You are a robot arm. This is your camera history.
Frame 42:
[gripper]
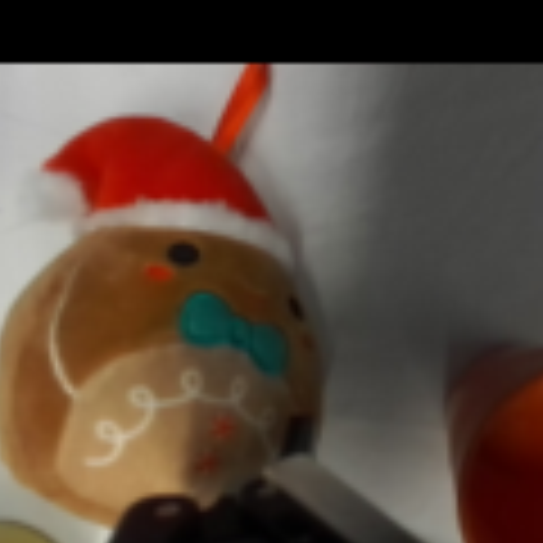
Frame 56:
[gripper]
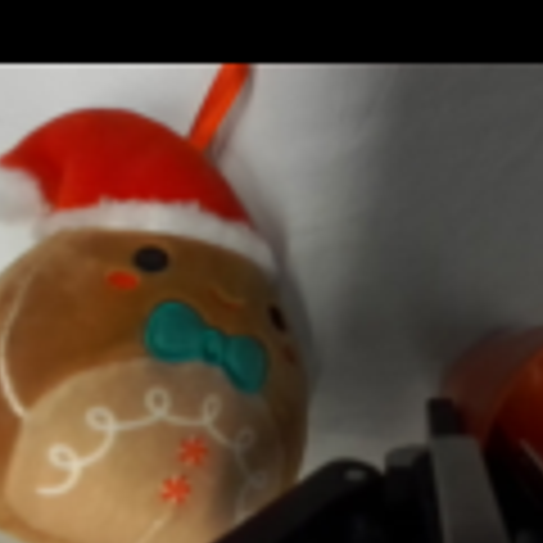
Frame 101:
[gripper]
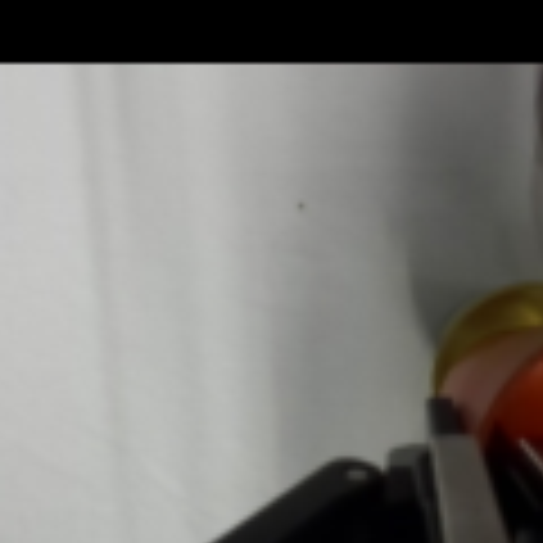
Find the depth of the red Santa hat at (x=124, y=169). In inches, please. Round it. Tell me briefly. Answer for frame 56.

Depth: 6 inches.

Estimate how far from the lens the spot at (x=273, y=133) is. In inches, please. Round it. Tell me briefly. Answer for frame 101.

12 inches or so.

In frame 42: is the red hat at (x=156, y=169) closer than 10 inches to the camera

Yes

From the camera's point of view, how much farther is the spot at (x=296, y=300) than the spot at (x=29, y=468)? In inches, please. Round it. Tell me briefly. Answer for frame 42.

The gap is 1 inch.

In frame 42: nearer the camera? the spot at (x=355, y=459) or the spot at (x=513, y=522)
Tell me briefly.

The spot at (x=513, y=522), I think.

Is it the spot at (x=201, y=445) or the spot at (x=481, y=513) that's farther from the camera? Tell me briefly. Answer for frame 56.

The spot at (x=201, y=445) is farther.

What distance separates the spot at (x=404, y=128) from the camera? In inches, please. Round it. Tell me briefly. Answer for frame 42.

About 8 inches from the camera.

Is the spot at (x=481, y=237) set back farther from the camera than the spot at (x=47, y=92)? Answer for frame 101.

No

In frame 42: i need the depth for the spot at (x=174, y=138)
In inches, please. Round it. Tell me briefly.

Looks like 7 inches.

